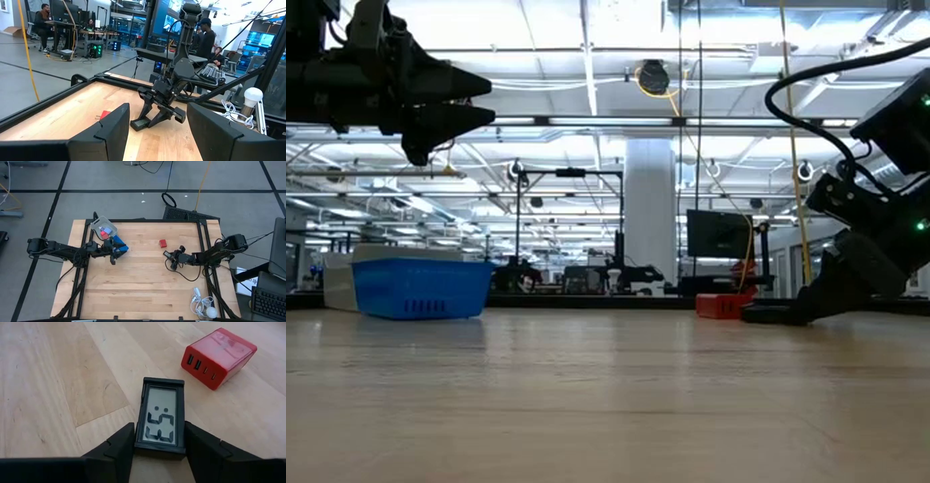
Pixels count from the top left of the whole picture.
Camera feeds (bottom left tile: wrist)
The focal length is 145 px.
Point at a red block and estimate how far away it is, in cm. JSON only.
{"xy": [219, 357], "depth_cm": 12.8}
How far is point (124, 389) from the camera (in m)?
0.135
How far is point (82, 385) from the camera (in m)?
0.135
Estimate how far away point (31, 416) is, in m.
0.114
